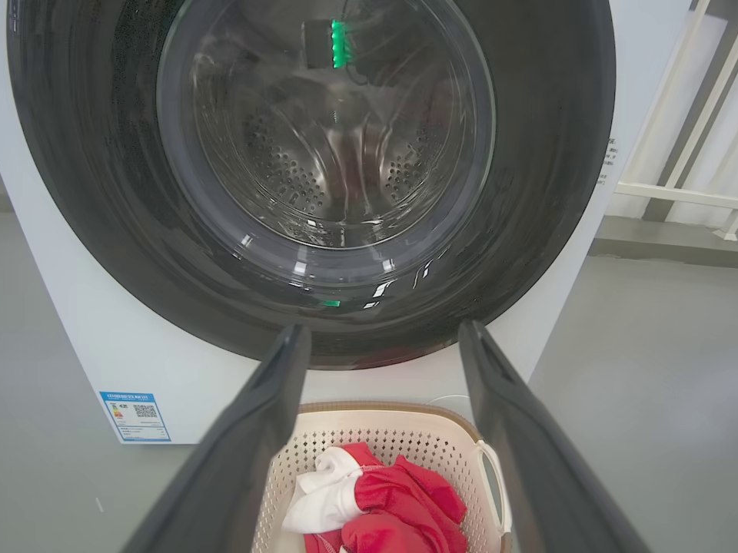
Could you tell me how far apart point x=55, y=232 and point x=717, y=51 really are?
I'd say 187.7 cm.

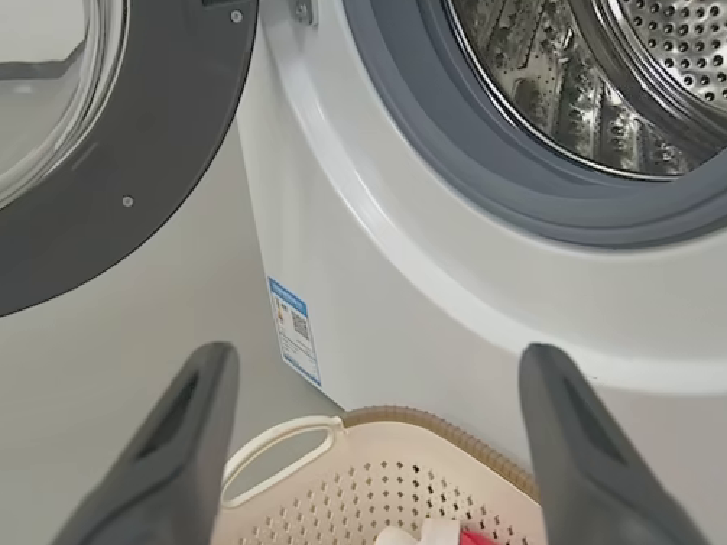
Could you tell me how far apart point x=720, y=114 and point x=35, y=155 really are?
I'd say 64.0 cm.

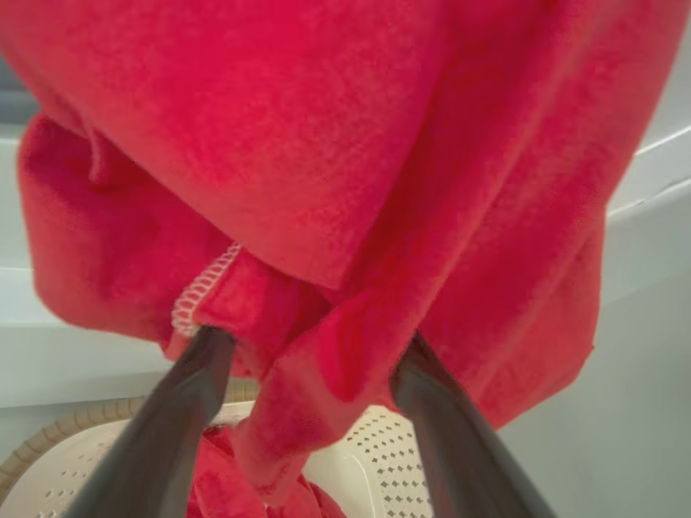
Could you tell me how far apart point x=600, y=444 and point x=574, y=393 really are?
I'd say 7.7 cm.

